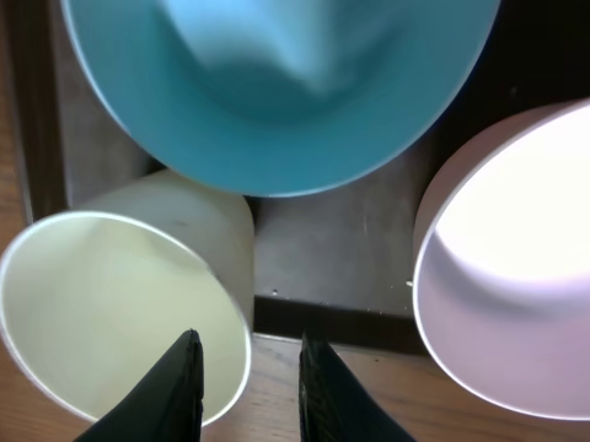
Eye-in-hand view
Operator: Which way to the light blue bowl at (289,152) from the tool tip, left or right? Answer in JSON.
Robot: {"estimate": "right"}
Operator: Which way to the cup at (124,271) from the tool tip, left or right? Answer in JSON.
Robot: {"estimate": "left"}
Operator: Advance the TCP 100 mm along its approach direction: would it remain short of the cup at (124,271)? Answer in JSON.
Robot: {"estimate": false}
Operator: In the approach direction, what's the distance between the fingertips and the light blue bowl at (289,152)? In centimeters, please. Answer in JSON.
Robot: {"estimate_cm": 7.5}
